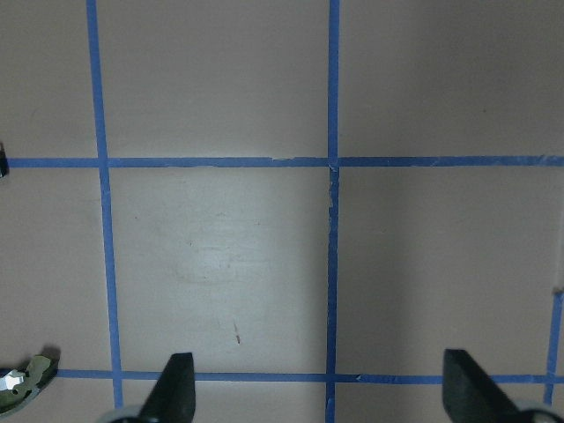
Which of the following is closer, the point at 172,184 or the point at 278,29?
the point at 278,29

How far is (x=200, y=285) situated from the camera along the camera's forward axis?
17.59 inches

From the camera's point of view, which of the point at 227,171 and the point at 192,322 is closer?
the point at 227,171

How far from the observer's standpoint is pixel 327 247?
43.6 centimetres

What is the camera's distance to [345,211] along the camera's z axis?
429mm

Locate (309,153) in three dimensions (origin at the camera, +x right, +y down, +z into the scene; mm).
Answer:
(26, -61, 421)

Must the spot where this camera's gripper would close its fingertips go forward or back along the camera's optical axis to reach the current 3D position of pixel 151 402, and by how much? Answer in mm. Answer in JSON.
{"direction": "back", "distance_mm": 48}

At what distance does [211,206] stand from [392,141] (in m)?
0.20

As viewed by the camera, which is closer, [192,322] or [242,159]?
[242,159]

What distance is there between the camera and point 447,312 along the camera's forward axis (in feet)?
1.45

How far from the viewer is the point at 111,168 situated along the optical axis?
430 millimetres

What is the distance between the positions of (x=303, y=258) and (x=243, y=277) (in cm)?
6.8

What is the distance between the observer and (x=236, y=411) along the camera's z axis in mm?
469

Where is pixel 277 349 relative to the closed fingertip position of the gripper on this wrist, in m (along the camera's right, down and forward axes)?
(-0.020, 0.094, 0.295)

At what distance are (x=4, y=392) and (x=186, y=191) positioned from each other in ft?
0.97

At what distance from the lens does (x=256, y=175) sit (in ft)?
1.40

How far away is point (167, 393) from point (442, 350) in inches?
15.91

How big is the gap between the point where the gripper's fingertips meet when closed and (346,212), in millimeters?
280

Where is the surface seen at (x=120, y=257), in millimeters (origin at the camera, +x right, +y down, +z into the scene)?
(-178, 49, 444)

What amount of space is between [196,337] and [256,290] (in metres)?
0.09

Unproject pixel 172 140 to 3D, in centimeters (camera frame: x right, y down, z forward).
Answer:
(-11.6, -7.5, 42.3)

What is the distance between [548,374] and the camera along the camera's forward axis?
449 mm

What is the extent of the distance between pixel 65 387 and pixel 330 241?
348mm

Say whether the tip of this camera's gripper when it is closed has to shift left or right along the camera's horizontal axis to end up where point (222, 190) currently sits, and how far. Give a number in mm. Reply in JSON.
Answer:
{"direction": "left", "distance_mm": 77}

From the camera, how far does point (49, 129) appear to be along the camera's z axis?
425 mm
